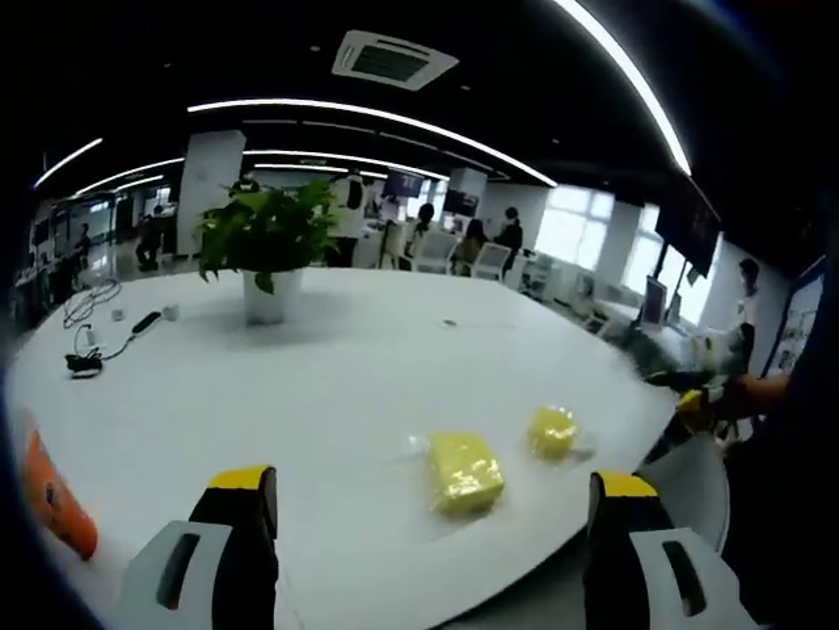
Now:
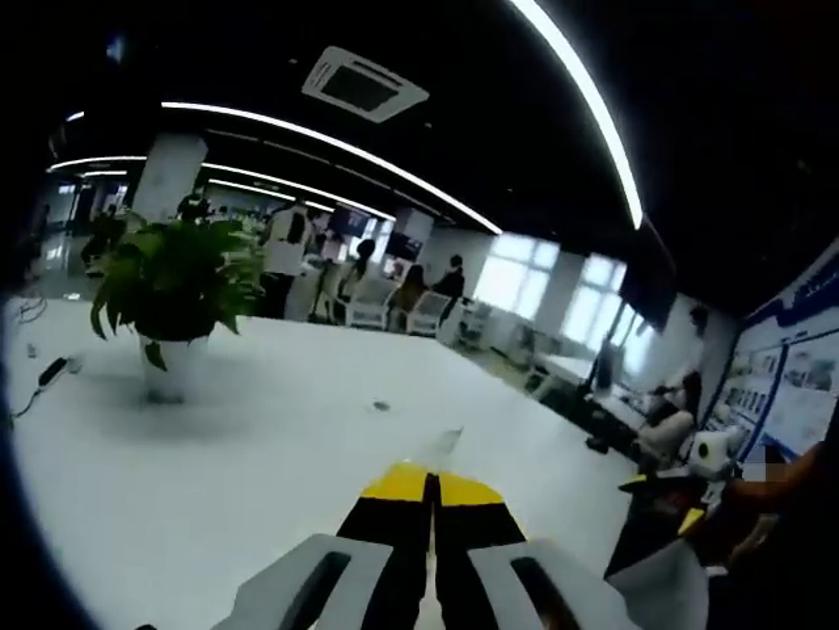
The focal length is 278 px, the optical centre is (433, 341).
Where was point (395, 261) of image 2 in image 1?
[454, 218]
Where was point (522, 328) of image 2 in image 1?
[584, 279]
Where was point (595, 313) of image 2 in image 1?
[654, 262]
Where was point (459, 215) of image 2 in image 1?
[512, 170]
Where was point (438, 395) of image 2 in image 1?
[499, 319]
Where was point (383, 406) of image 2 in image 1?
[451, 323]
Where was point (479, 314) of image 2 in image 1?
[540, 265]
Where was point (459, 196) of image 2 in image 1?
[508, 151]
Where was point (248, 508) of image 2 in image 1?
[342, 384]
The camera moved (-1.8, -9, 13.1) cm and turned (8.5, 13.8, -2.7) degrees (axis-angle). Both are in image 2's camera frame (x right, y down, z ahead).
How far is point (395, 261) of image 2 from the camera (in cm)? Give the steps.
Match in image 1: (454, 218)
Lens distortion: too large to triangulate
Depth by eye ≈ 381.4 cm
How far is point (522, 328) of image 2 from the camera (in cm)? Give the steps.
Match in image 1: (584, 279)
Lens distortion: too large to triangulate
Depth by eye ≈ 496.1 cm
